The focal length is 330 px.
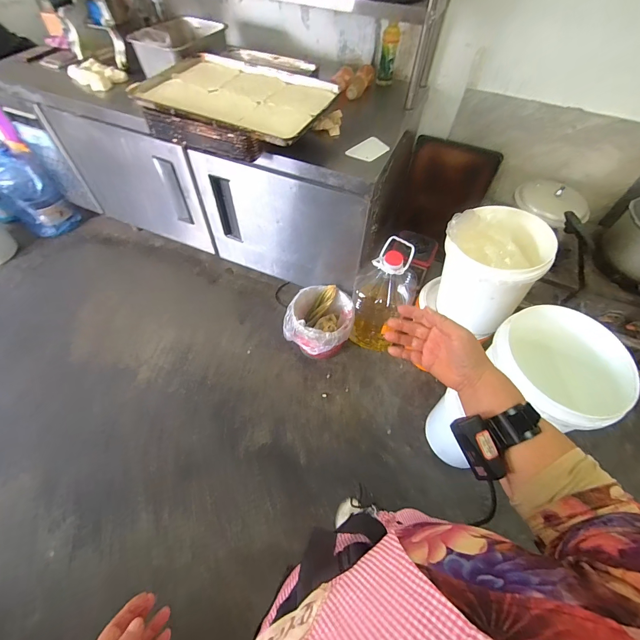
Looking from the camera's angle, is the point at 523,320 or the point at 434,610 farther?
the point at 523,320

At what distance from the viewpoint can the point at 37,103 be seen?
4.663 feet

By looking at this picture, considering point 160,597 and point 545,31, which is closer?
point 160,597

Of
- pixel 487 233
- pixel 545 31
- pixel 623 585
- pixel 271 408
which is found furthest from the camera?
pixel 545 31

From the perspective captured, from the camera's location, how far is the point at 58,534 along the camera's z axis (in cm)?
116.2

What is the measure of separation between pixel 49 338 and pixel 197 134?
1.432 metres

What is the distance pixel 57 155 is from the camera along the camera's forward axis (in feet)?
5.602

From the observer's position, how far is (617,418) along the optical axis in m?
0.740

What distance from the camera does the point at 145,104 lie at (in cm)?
103.2

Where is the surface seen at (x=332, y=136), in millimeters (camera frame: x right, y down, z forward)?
(46, -664, 1182)

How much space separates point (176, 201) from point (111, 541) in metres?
1.400

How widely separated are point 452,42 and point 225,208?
1.155 metres

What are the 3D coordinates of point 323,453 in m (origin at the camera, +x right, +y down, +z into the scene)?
(0.015, 0.552, 1.345)

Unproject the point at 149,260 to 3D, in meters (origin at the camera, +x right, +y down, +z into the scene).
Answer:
(-1.035, -0.359, 1.977)

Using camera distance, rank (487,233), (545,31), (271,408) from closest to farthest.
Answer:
(487,233)
(271,408)
(545,31)

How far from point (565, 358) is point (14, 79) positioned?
242.1cm

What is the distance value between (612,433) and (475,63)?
1.667 meters

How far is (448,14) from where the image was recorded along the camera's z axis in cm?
128.1

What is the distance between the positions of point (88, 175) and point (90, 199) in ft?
0.576

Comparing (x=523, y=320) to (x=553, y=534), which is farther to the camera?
(x=523, y=320)

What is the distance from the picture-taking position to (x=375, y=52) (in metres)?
1.439

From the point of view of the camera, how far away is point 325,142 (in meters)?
1.200

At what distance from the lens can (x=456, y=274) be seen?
111.7 cm
